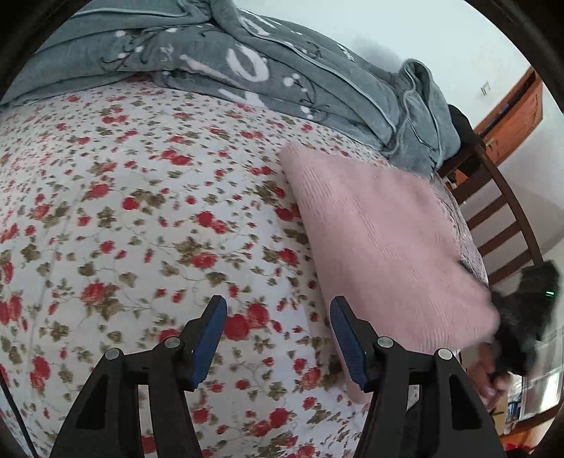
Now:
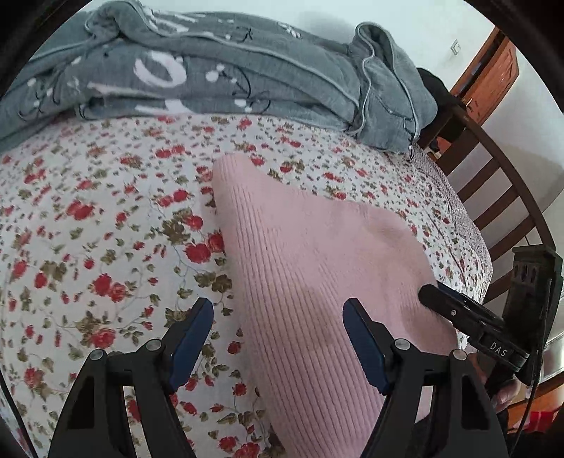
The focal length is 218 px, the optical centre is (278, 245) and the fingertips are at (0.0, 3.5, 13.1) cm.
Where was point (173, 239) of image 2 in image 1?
[265, 199]
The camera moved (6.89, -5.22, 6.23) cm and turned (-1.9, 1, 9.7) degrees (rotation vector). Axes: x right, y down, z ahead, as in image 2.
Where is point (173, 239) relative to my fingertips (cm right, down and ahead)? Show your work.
In image 1: (265, 199)
Lens distortion: too large to triangulate
Depth by eye ≈ 18.7 cm
Right of the camera ≈ -9.8 cm
Down from the camera ≈ -0.6 cm
From the fingertips = (right, down, depth) − fingertips = (-9.8, -0.6, 18.7) − (0.0, 3.5, 13.1) = (-9.8, -4.1, 5.6) cm
Between the fingers? no
